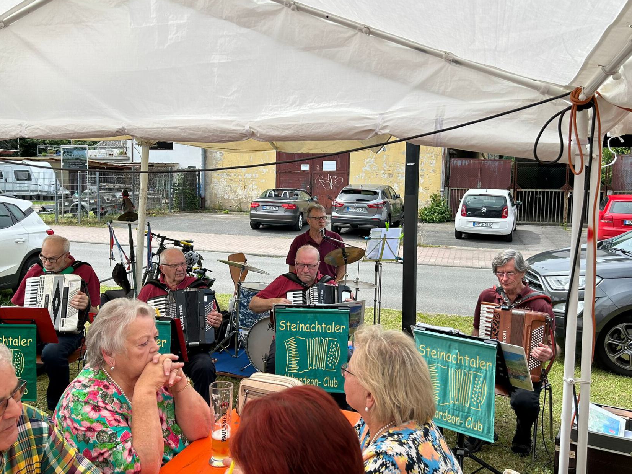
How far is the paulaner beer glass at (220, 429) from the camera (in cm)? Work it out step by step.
Opposite edges: (221, 381), (220, 467)
Real size ≈ 35.8 cm
Apparent size = √((221 − 220)² + (467 − 381)²) = 86 px
Focal length ≈ 530 px
Distance from the camera = focal length × real size / apparent size = 530 × 35.8 / 86 = 220.6 cm
